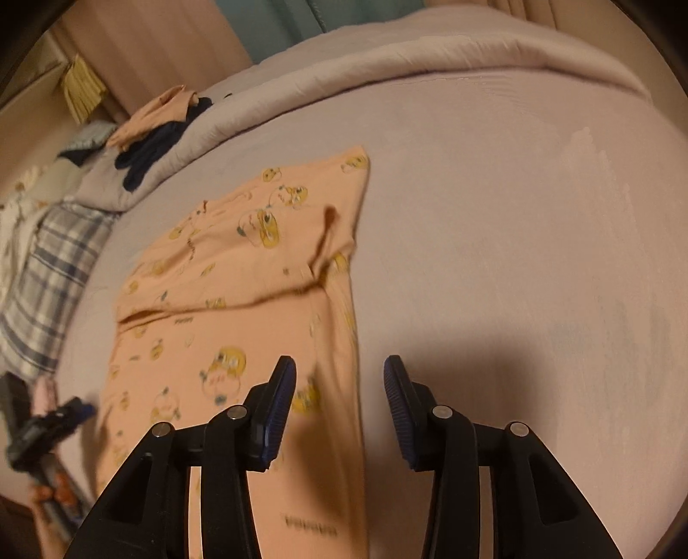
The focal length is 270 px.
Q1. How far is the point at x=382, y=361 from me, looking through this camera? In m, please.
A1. Its depth is about 0.130m.

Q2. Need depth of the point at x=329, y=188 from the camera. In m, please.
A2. The camera is 0.208m from the point at x=329, y=188.

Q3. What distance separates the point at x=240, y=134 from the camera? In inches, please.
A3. It's 17.7in away.

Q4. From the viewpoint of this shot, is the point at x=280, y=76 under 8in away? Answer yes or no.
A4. no

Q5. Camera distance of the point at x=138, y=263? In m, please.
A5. Around 0.301m.

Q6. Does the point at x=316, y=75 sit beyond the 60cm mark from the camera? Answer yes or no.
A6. no

